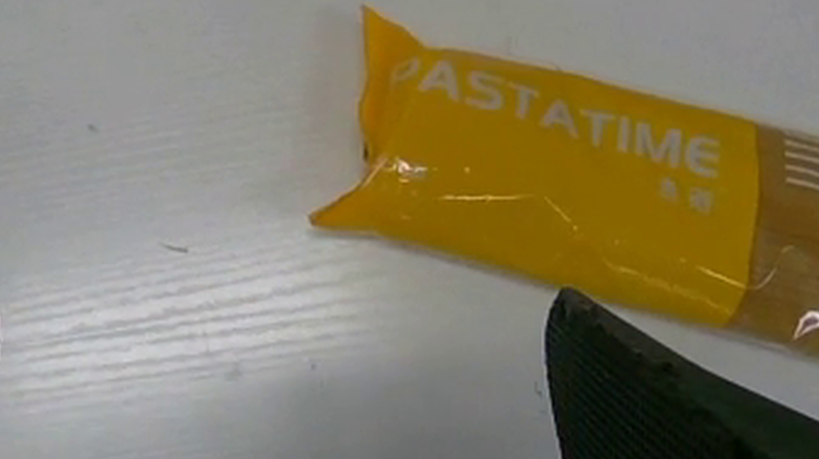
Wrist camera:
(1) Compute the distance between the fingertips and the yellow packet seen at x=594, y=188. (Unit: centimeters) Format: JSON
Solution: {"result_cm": 21.7}
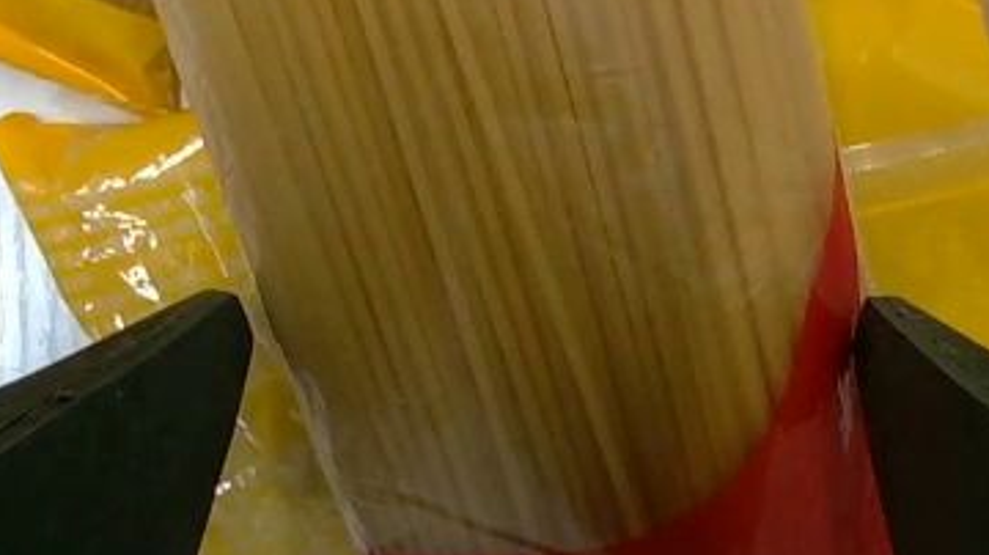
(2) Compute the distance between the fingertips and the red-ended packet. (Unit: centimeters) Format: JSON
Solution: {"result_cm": 3.9}
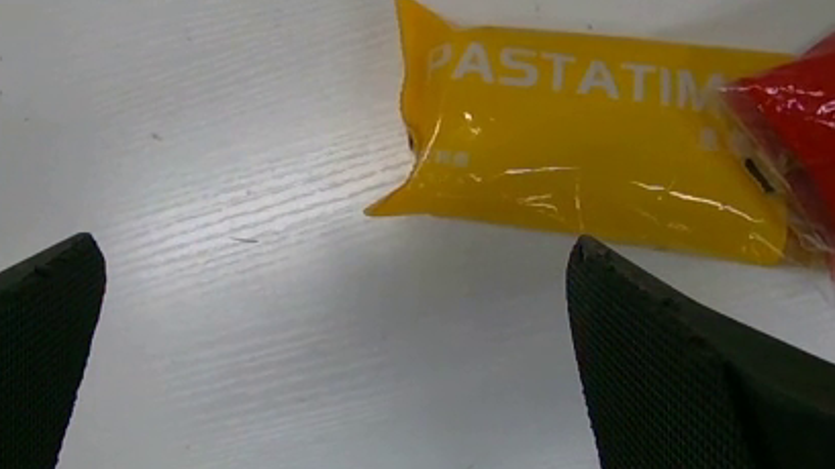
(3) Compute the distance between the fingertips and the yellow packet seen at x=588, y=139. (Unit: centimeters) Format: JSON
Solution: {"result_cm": 16.8}
